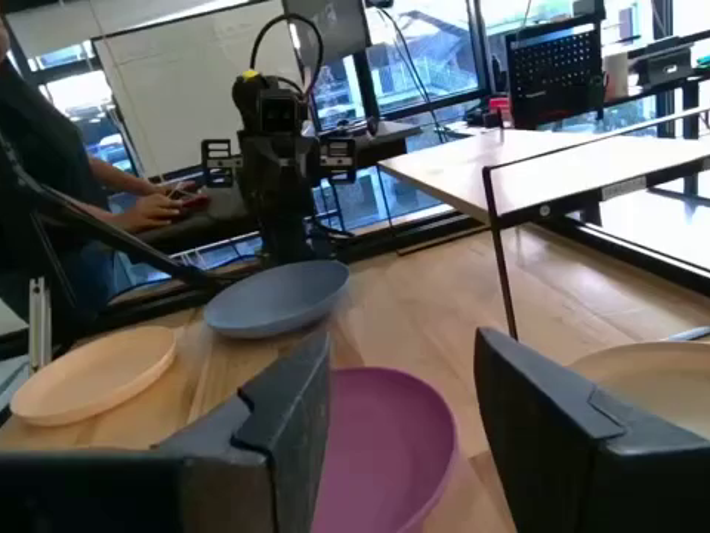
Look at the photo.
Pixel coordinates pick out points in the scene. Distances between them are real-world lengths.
the spot at (x=664, y=311) ↔ the spot at (x=228, y=299) distance: 519 mm
the spot at (x=228, y=299) distance to camera: 672 mm
distance from the spot at (x=536, y=265) to the spot at (x=462, y=117): 3016 mm
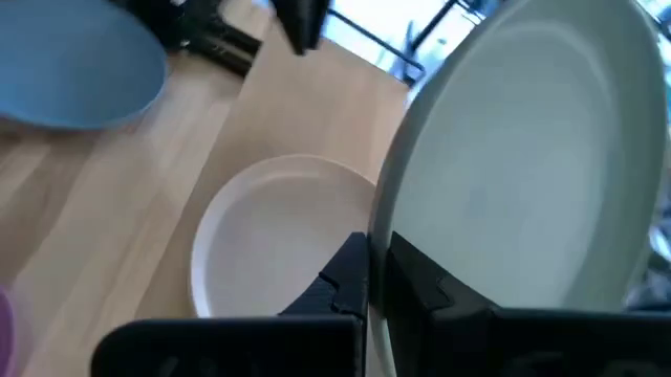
the spot at (x=52, y=43) ↔ the spot at (x=84, y=290) distance: 301 mm
the spot at (x=513, y=181) distance to camera: 149 mm
distance from the spot at (x=513, y=181) to the spot at (x=647, y=114): 94 mm
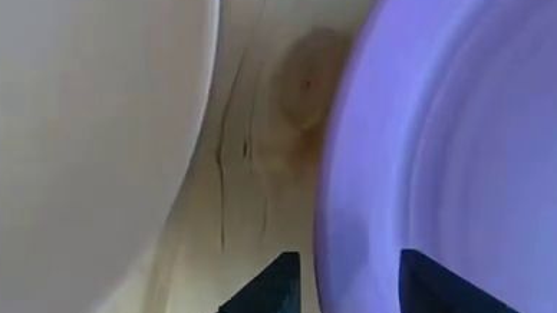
the spot at (x=152, y=23) ↔ the spot at (x=270, y=227) distance: 57 mm
the spot at (x=152, y=23) distance to camera: 112 mm
distance from the spot at (x=228, y=131) to the spot at (x=119, y=40): 32 mm
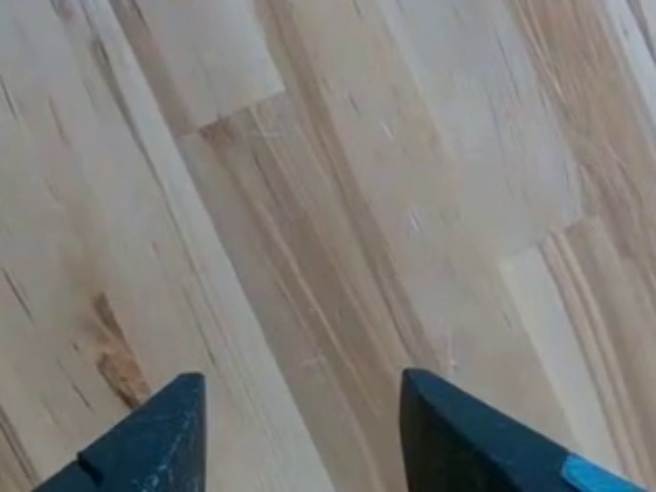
the spot at (x=488, y=38) ↔ the spot at (x=646, y=67) distance: 62 mm
the spot at (x=571, y=399) distance to camera: 259 mm
distance from the spot at (x=488, y=140) to the spot at (x=571, y=399): 100 mm
